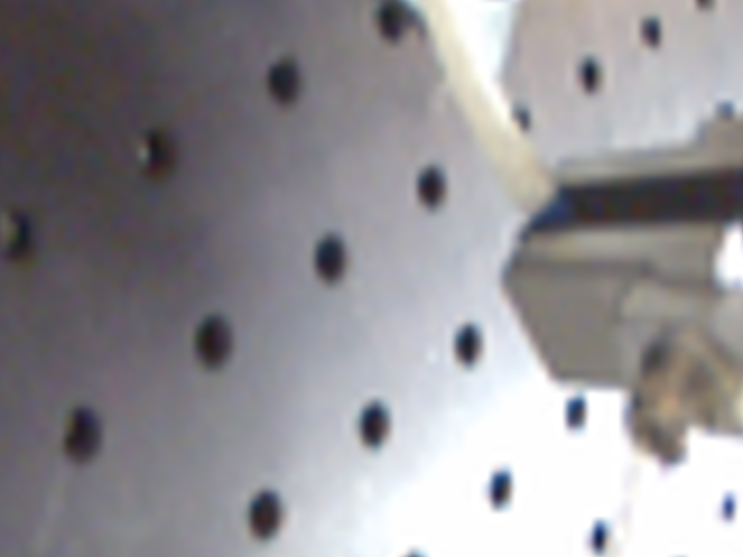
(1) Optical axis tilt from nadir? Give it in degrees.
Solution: About 37°.
